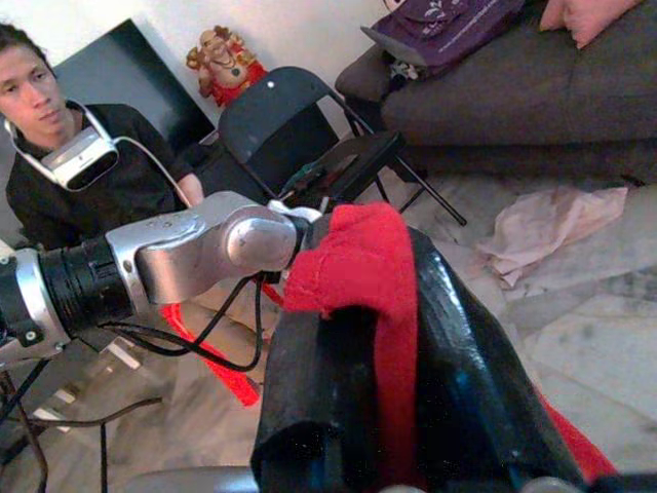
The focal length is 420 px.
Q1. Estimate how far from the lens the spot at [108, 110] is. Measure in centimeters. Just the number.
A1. 99.8

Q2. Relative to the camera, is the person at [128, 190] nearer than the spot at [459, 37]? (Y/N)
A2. Y.

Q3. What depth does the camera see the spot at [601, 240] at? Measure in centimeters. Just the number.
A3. 100.7

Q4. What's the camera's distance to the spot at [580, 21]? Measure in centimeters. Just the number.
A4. 93.5

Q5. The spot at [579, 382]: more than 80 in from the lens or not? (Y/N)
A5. N.

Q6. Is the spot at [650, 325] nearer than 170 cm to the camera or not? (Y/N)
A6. Y.

